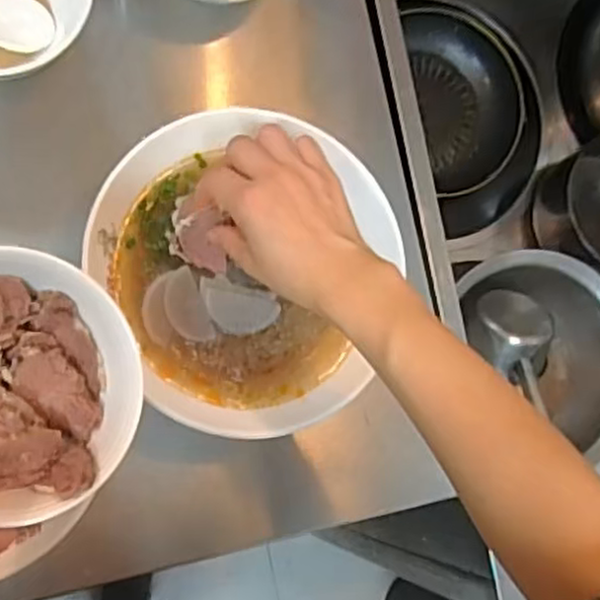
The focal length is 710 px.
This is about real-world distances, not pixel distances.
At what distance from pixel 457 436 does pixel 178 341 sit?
8.20 inches

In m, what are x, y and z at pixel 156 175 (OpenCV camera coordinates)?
(-0.105, -0.088, 0.517)

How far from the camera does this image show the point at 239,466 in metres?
0.55

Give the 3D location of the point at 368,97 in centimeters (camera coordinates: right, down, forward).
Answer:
(5.4, -17.3, 66.9)

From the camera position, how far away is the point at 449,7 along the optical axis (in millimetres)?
1016

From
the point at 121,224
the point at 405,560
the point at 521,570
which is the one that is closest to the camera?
the point at 521,570

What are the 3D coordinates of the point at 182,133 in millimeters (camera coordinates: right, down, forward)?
(-88, -119, 528)

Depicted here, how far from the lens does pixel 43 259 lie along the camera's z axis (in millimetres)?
366

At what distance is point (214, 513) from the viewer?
1.787 ft

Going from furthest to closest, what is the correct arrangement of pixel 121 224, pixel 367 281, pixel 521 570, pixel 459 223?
pixel 459 223, pixel 121 224, pixel 367 281, pixel 521 570

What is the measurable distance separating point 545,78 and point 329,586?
93.4 cm

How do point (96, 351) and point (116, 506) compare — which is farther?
point (116, 506)

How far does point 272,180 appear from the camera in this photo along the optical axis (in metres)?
0.45

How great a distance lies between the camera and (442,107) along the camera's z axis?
104.0 centimetres

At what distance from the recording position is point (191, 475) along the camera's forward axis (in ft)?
1.78

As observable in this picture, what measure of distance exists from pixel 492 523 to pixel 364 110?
1.340 ft

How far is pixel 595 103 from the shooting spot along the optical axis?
1024mm

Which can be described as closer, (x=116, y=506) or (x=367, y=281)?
(x=367, y=281)

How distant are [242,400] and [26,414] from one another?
0.585 ft

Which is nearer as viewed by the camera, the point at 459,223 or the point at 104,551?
the point at 104,551

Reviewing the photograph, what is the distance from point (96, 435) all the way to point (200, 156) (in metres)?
0.24

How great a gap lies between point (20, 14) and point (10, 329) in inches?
10.87

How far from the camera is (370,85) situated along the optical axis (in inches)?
26.22
